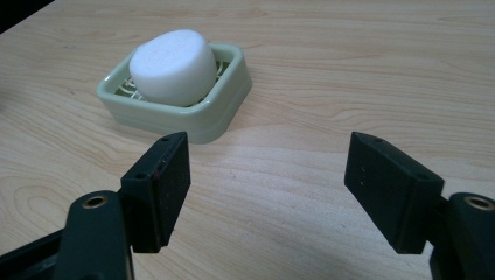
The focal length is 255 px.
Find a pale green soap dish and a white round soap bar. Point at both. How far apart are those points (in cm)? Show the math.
Pale green soap dish: pixel (221, 111), depth ≈ 19.2 cm
White round soap bar: pixel (172, 61), depth ≈ 18.6 cm
Gap across the image ≈ 5.1 cm
Depth gap = 19.2 - 18.6 = 0.6 cm
Distance = √(gap across the image² + depth gap²) = √(5.1² + 0.6²) = 5.1 cm
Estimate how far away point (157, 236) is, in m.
0.07
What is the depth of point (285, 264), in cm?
13.7
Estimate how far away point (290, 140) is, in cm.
18.5
